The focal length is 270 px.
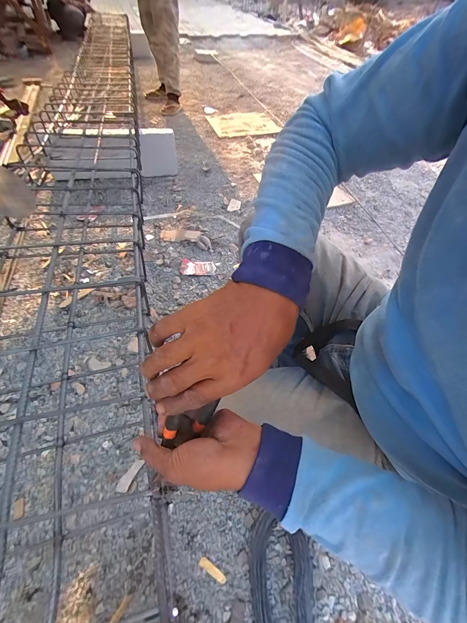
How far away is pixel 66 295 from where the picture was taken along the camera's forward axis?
903mm

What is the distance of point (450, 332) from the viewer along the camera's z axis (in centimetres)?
20.8

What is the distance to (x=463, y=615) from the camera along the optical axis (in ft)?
0.63

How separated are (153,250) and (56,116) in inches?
29.74

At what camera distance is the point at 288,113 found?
2.33 m

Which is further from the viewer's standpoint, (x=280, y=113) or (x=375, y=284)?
(x=280, y=113)

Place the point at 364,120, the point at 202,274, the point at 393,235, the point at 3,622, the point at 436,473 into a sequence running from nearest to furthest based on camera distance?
the point at 364,120 < the point at 436,473 < the point at 3,622 < the point at 202,274 < the point at 393,235

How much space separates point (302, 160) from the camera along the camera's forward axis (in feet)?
0.88

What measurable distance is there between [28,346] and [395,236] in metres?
1.48

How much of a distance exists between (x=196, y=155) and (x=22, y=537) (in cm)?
177.2

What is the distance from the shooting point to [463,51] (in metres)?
0.19

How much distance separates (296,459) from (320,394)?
188mm

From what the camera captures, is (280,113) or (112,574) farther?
(280,113)

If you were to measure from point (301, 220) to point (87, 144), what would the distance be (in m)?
1.25

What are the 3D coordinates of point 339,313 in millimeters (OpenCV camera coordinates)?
(191, 4, 494)

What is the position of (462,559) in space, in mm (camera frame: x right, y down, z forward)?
(168, 183, 201)

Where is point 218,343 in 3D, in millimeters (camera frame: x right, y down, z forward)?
(-12, 25, 212)

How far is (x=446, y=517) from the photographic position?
0.23 metres

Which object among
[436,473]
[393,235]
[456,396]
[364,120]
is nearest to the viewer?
[456,396]

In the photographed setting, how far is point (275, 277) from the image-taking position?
222 millimetres

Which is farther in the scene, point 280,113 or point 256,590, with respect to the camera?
point 280,113

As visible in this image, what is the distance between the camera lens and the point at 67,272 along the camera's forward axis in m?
0.98

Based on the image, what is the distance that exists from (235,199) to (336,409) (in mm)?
1169
